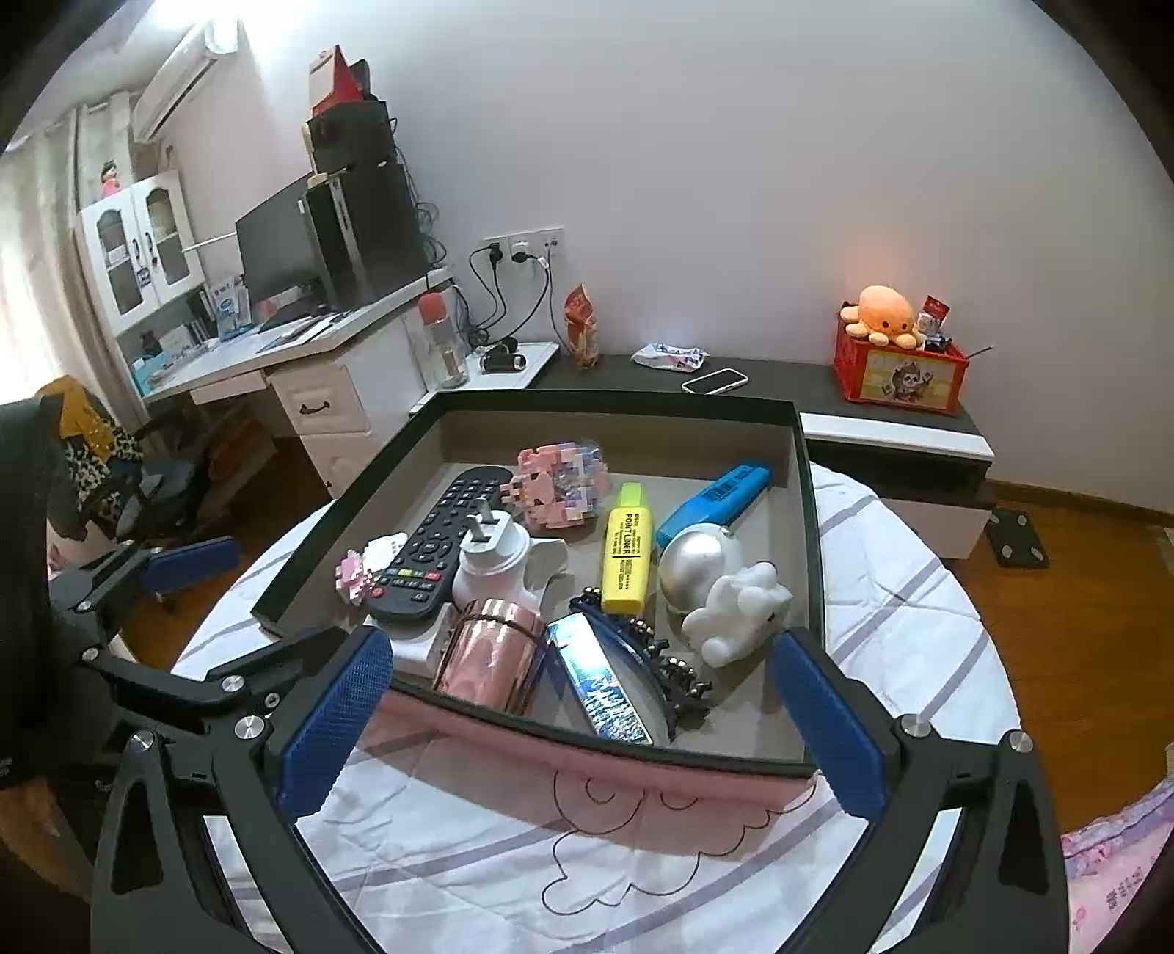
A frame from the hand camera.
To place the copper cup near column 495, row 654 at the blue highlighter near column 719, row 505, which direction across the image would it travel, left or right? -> Right.
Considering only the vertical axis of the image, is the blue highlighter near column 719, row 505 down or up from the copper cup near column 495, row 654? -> Up.
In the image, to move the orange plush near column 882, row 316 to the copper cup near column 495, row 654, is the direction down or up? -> Down.
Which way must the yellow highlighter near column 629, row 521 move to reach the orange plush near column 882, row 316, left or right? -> Right.
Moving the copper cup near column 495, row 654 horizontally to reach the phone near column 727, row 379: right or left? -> Right.
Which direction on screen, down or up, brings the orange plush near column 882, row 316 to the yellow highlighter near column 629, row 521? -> Down.
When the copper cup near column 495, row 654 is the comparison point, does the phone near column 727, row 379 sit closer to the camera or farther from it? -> Farther.
